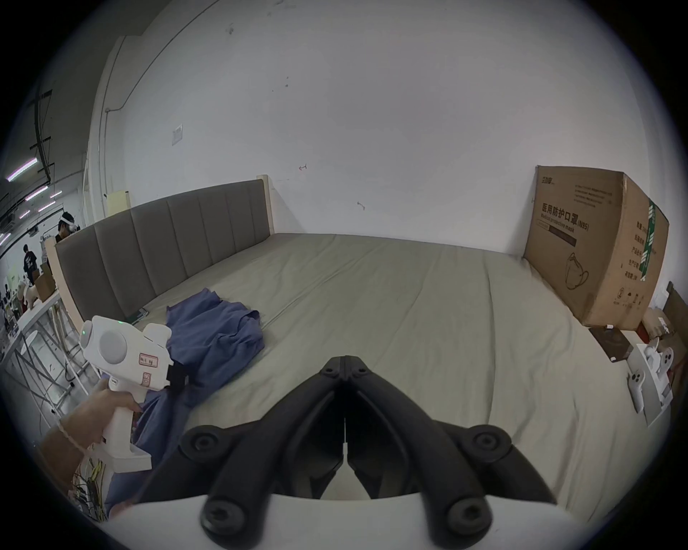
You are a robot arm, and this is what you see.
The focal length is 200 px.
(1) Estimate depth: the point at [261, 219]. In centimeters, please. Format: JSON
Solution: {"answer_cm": 109.8}
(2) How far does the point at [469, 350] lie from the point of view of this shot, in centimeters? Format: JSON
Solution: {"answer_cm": 34.5}
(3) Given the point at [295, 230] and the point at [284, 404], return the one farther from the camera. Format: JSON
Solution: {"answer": "point at [295, 230]"}
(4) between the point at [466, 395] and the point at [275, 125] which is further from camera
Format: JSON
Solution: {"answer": "point at [275, 125]"}
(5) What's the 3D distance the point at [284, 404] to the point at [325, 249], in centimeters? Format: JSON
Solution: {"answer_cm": 84.5}
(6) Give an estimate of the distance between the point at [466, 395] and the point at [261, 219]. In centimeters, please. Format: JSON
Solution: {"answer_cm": 120.2}
